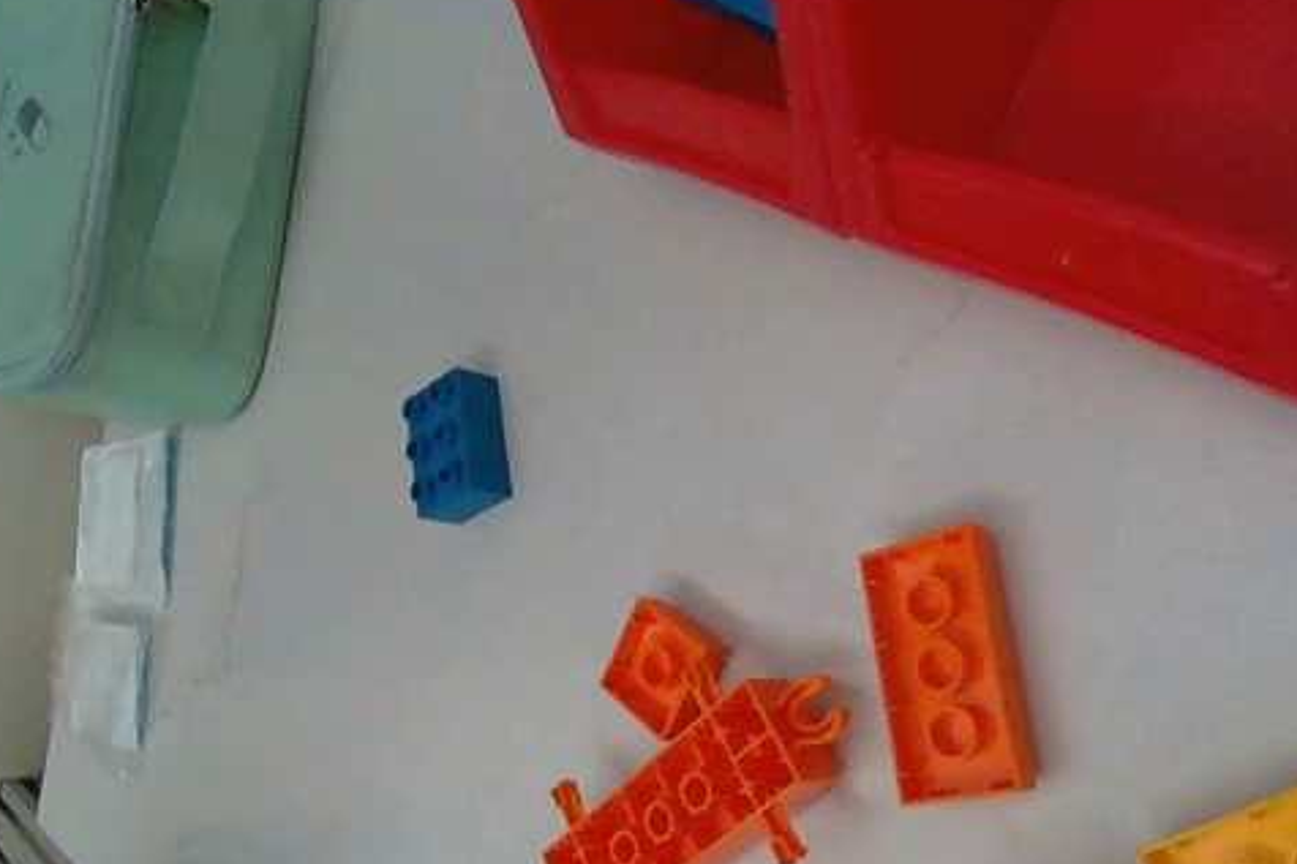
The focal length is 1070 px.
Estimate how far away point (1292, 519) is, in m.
0.221
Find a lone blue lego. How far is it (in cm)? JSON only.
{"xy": [456, 440], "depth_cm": 37.9}
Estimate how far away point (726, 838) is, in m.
0.281
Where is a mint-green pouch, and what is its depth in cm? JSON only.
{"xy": [115, 162], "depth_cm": 45.2}
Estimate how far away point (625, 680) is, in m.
0.329
